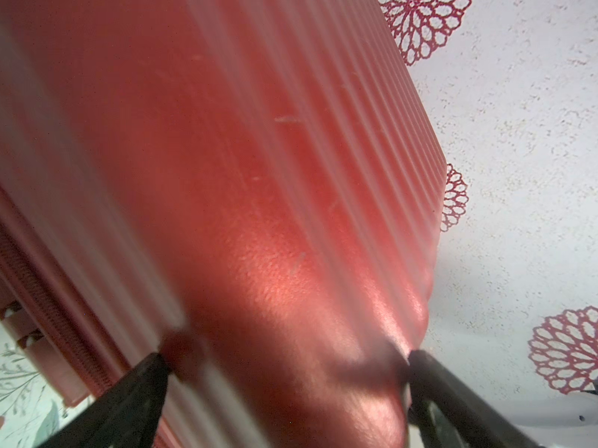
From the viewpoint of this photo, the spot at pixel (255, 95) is 8.3 centimeters away.
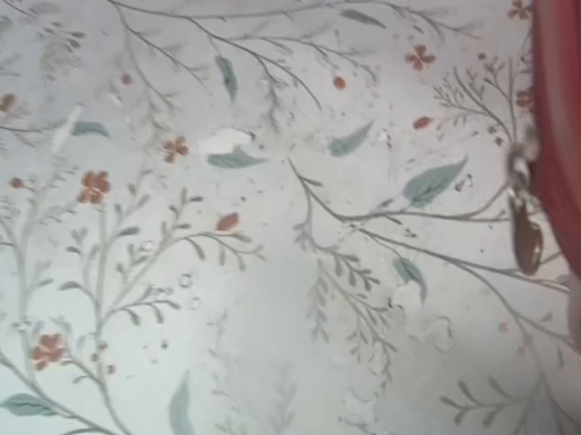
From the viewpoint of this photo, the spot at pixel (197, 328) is 26.5 centimeters away.
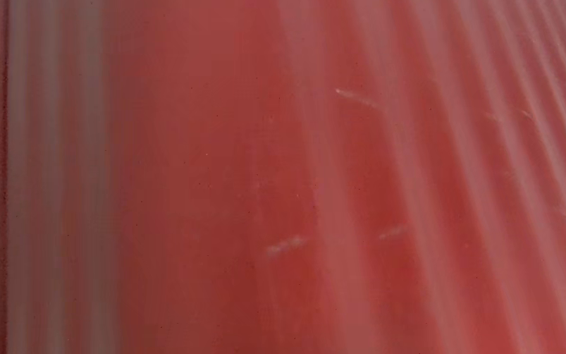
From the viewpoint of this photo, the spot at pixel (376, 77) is 12.4 centimeters away.
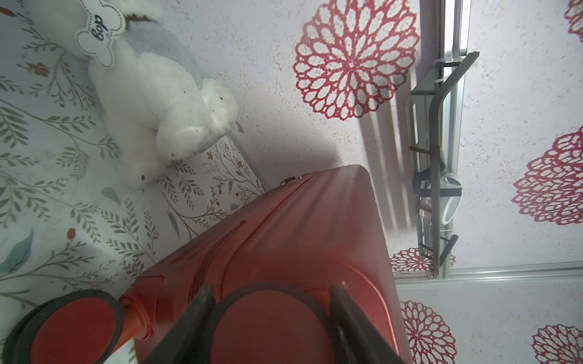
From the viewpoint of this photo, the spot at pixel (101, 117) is 23.6 centimeters away.
